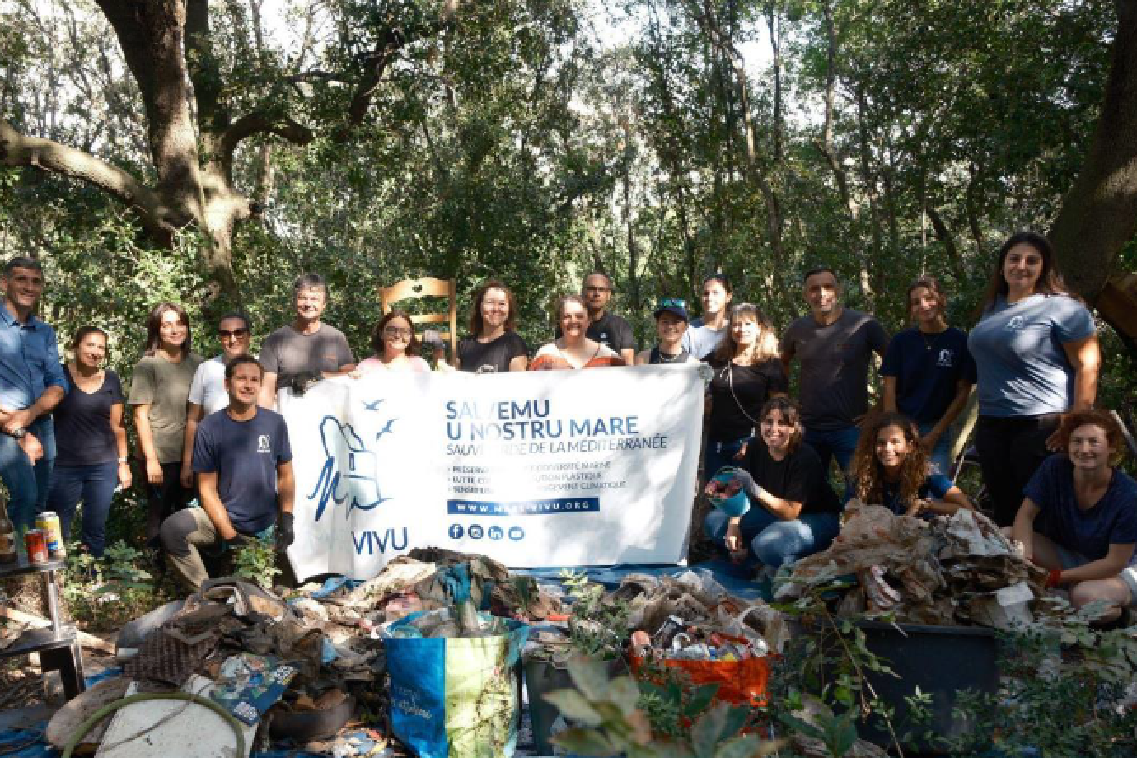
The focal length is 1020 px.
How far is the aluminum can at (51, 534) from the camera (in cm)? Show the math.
Edge pixels: (46, 510), (56, 558)
True size ~ 21.4 cm
Size in pixels = sqrt((56 - 46)**2 + (558 - 510)**2) = 49 px
Distance from the camera = focal length * true size / size in pixels = 1020 * 21.4 / 49 = 445.5 cm
